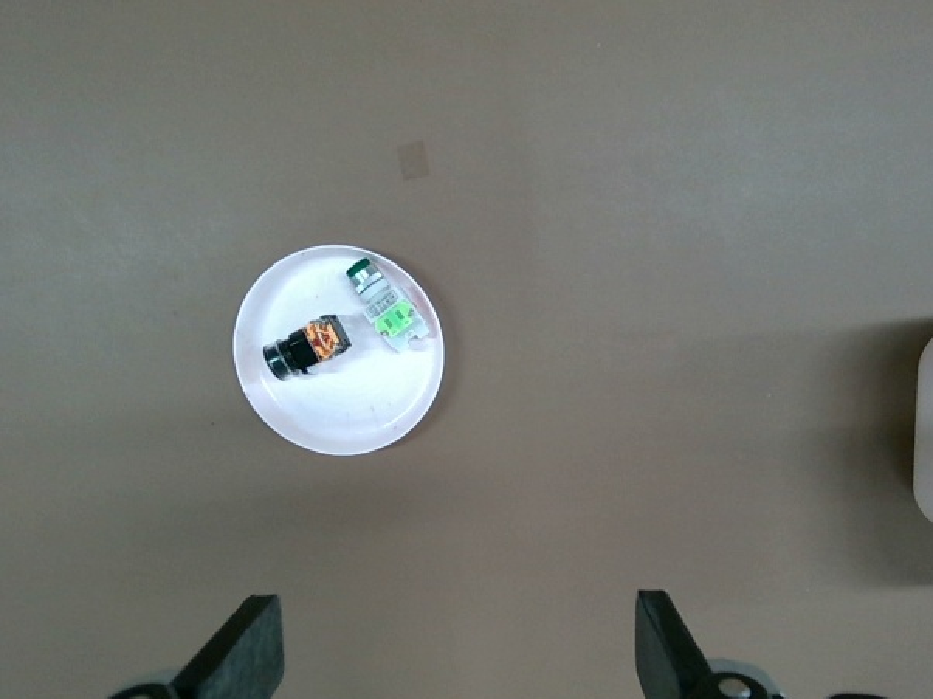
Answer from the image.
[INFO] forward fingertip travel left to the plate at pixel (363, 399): 38.5 centimeters
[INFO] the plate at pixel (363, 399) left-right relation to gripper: left
